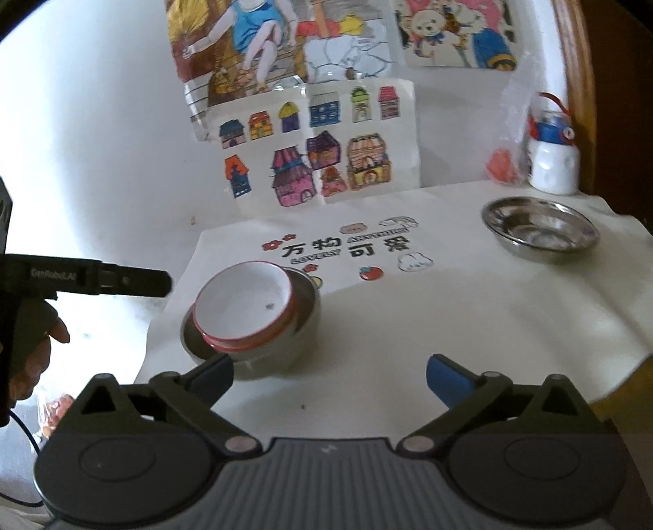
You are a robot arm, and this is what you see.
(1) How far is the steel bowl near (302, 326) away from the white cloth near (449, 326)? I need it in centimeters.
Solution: about 13.2 centimetres
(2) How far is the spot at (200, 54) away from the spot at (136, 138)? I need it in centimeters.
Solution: about 20.3 centimetres
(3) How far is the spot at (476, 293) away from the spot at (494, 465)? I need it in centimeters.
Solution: about 26.8 centimetres
